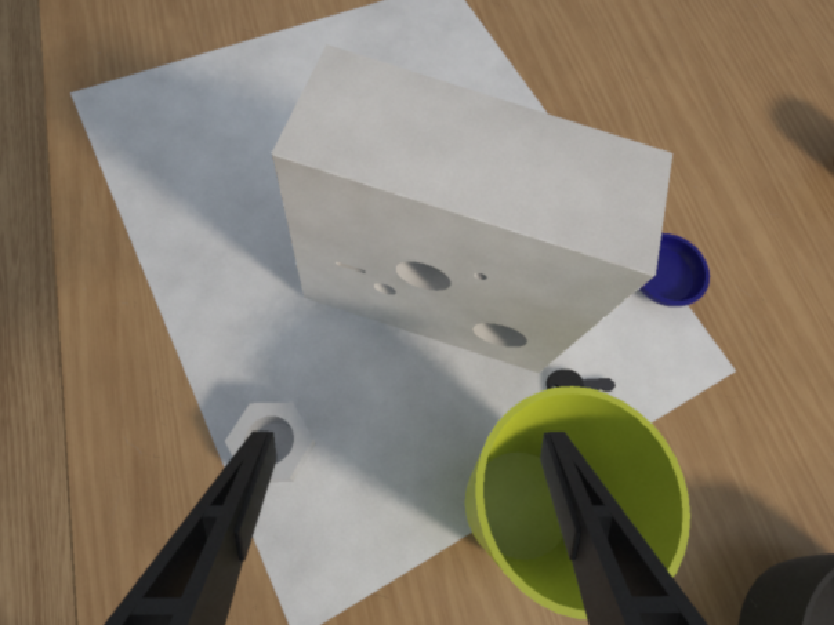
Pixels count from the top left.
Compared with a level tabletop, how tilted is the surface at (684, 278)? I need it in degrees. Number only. 0
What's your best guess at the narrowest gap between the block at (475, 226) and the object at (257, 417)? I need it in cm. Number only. 6.5
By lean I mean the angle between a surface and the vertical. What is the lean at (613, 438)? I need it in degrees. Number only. 8
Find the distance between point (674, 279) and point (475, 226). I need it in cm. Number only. 21.5
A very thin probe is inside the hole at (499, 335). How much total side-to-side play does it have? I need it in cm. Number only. 3.0
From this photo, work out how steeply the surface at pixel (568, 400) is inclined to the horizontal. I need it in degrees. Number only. 81
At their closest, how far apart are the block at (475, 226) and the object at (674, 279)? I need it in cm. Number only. 4.8
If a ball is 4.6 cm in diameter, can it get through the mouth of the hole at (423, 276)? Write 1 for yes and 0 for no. 0
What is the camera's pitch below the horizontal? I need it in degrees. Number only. 68
